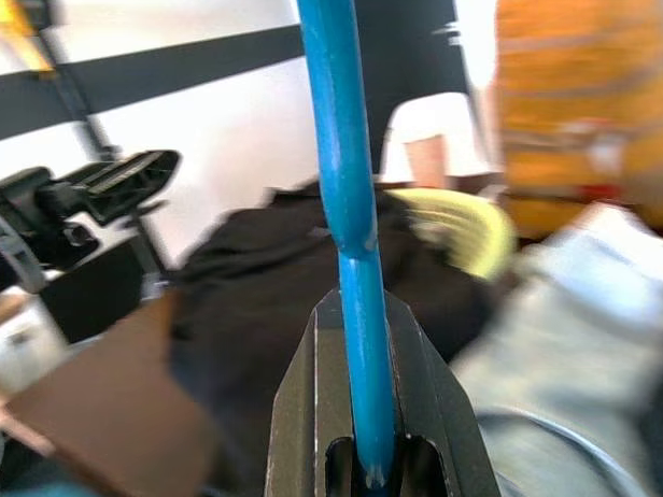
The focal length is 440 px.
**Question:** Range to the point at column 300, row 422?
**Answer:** about 2.7 in

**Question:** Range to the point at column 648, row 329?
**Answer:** about 11.5 in

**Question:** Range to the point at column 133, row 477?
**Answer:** about 12.9 in

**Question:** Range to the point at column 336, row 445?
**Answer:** about 2.5 in

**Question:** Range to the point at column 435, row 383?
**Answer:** about 3.0 in

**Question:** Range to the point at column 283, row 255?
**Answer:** about 14.1 in

